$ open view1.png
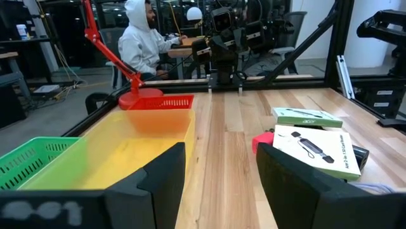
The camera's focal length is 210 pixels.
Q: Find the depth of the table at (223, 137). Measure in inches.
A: 18.1 inches.
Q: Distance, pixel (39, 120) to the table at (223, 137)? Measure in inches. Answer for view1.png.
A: About 129.2 inches apart.
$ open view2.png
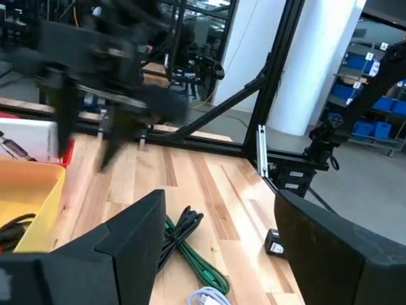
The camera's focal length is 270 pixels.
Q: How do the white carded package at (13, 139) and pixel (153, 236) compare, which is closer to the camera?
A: Pixel (153, 236), it seems.
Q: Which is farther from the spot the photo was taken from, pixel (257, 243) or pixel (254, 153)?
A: Pixel (254, 153) is further.
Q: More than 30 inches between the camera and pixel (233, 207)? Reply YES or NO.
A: NO
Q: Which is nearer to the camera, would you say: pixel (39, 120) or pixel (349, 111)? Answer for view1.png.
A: It's pixel (349, 111).
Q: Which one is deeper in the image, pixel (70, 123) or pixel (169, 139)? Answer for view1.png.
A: It would be pixel (70, 123).
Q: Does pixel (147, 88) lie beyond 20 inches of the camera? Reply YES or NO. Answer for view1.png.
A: YES
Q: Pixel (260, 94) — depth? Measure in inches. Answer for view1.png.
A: Maybe 27.5 inches.
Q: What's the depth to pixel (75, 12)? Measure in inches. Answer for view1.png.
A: Looks like 168.3 inches.
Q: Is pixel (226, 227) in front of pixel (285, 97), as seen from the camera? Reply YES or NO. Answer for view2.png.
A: YES
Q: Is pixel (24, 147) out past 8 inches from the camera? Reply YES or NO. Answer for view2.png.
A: YES
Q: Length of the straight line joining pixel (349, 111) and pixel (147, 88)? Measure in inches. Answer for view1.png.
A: 24.8 inches or so.
